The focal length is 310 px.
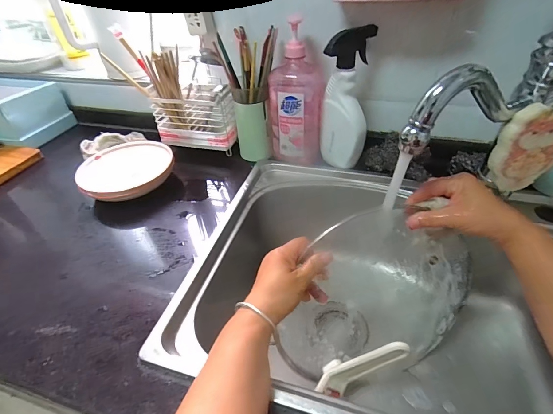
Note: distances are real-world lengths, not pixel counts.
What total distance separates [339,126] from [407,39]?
173mm

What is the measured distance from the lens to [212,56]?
52.4 cm

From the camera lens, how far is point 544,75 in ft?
1.122

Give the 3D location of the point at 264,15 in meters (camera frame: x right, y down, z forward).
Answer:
(-0.022, -0.344, 0.549)

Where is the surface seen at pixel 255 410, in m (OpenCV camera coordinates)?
(-0.019, 0.187, 0.282)

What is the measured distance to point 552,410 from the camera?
424 mm

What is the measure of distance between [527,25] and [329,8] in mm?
284

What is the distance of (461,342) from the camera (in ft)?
1.717

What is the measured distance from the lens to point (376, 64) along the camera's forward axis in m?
0.538

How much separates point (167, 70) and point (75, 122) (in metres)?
0.440

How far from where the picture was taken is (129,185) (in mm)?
558

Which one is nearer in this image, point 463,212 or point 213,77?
point 463,212

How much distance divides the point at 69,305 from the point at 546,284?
1.889ft

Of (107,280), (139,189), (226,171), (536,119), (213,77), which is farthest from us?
(226,171)

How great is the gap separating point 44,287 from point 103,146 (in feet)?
1.115

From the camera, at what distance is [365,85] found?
56.1 cm

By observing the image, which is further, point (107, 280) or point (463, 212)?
point (107, 280)

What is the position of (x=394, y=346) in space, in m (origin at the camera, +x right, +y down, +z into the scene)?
(0.146, 0.173, 0.379)

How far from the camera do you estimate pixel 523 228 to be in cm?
33.2

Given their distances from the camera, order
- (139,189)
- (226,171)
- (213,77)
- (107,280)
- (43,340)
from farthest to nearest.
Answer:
(226,171)
(213,77)
(139,189)
(107,280)
(43,340)

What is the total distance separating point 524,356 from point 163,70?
74.4 cm

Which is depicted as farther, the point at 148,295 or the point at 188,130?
the point at 188,130

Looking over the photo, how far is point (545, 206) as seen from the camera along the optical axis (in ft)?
1.615
